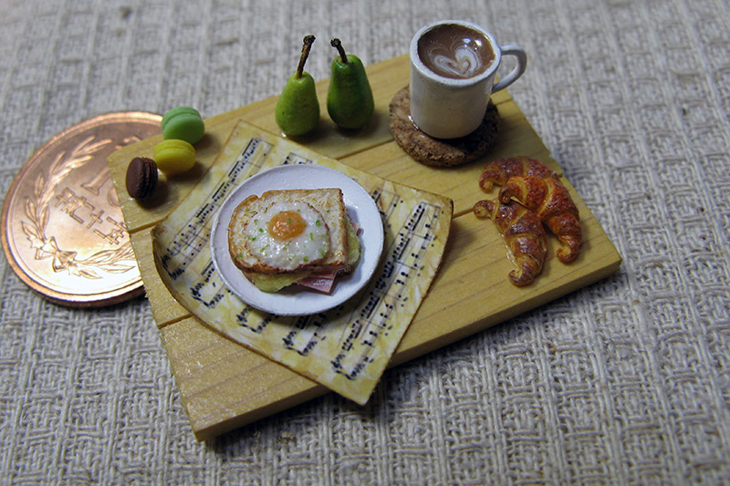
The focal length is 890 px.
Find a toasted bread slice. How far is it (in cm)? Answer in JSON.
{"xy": [309, 197], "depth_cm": 9.2}
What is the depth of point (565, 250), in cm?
9.3
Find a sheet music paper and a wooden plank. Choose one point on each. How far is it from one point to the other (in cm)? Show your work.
Sheet music paper: at (328, 333), depth: about 9.0 cm
Wooden plank: at (444, 307), depth: about 9.1 cm
Offset across the image: about 1.2 cm
Depth offset = 9.1 - 9.0 = 0.1 cm
Straight-line distance = sqrt(offset across the image^2 + depth offset^2) = sqrt(1.2^2 + 0.1^2) = 1.2 cm
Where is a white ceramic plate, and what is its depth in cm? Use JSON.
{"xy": [298, 294], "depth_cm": 9.0}
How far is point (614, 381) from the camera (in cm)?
9.2
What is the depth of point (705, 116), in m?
0.110
